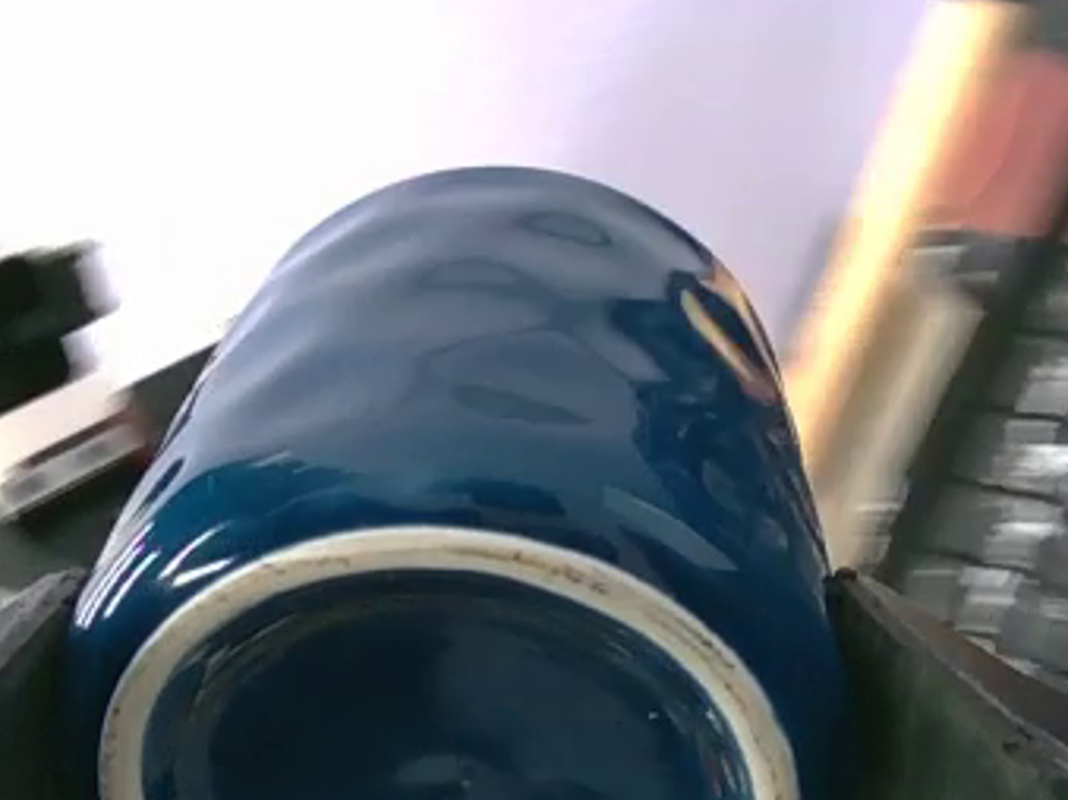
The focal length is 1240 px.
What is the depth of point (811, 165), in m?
0.78
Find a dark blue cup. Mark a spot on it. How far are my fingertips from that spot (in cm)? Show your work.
Where the fingertips would meet: at (470, 593), depth ≈ 14.9 cm
Dark blue cup: at (455, 719), depth ≈ 11.9 cm
Forward = object depth - fingertip depth = 11.9 - 14.9 = -3.0 cm
Right of the fingertips ≈ -0.1 cm
Down from the fingertips ≈ 0.8 cm
Total distance = √(forward² + right² + down²) = √((-3.0)² + (-0.1)² + 0.8²) = 3.1 cm
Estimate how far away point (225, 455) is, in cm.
11.4
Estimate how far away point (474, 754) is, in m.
0.12
